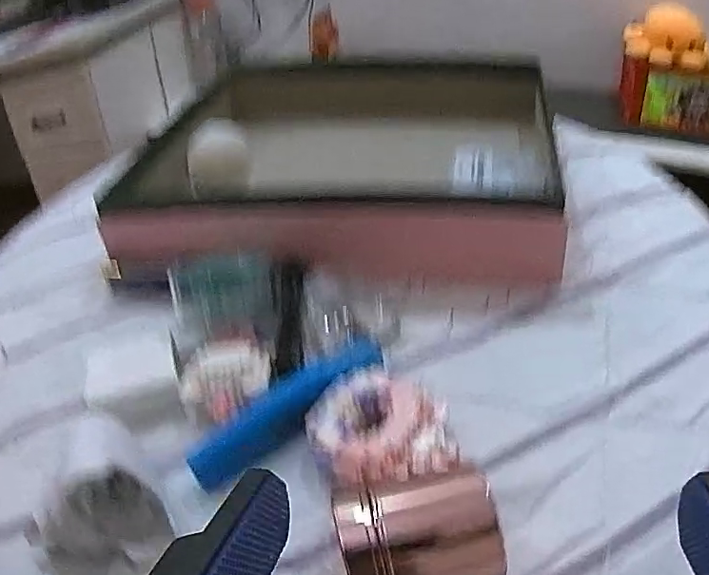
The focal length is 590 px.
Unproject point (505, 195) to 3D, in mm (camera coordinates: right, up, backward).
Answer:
(75, 47, -288)

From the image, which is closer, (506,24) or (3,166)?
(506,24)

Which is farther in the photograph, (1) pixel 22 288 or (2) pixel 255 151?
(2) pixel 255 151

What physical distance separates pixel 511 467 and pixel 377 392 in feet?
0.210

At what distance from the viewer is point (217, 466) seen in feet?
0.774

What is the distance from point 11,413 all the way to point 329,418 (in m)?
0.191

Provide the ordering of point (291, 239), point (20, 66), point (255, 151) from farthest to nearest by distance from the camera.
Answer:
point (20, 66)
point (255, 151)
point (291, 239)

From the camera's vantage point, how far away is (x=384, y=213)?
0.305 m

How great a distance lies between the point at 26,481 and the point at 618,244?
14.12 inches

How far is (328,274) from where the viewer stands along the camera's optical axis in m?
0.331

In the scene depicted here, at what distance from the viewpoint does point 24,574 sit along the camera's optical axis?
209 millimetres

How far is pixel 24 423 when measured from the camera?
0.913 ft

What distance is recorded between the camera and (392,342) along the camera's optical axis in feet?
0.960

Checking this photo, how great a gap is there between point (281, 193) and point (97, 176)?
28.2cm

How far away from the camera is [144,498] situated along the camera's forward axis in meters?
0.210

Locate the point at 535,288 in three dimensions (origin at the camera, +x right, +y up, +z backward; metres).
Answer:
(0.099, 0.000, -0.311)

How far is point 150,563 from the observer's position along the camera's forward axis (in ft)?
0.694

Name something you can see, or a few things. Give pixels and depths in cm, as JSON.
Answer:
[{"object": "blue cylinder", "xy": [282, 417], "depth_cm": 24.9}, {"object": "orange plush", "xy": [671, 31], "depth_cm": 102.5}, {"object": "rose-gold tin", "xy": [419, 541], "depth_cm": 17.2}]
